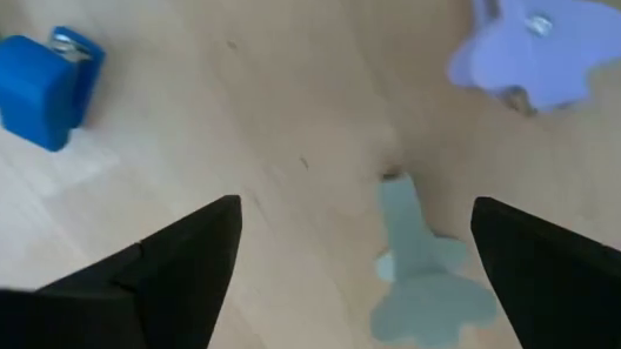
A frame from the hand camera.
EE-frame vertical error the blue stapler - 38 mm up
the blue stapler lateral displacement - 91 mm to the left
